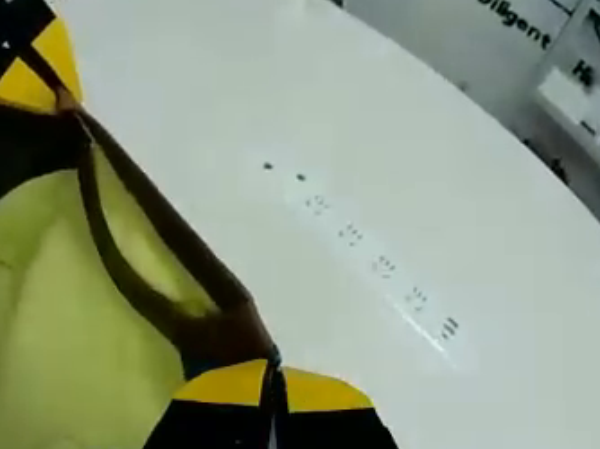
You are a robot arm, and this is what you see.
the white table at (424, 119) camera depth (millimeters): 566
camera-nearest of the spot at pixel (458, 112) and the spot at pixel (493, 397): spot at pixel (493, 397)
the spot at pixel (40, 295)/the spot at pixel (336, 288) closer to camera: spot at pixel (40, 295)
far object the spot at pixel (291, 223) vs the spot at pixel (552, 291): spot at pixel (552, 291)
viewer distance to the spot at pixel (273, 194) (millimeters): 338
